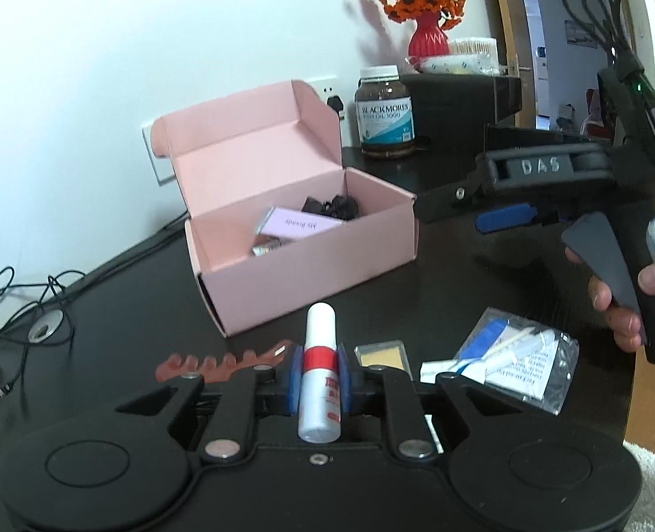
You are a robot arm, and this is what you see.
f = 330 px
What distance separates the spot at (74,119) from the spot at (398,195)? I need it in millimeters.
439mm.

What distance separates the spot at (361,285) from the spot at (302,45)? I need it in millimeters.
542mm.

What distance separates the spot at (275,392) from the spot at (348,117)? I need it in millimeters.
688mm.

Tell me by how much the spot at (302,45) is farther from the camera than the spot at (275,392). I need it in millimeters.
458mm.

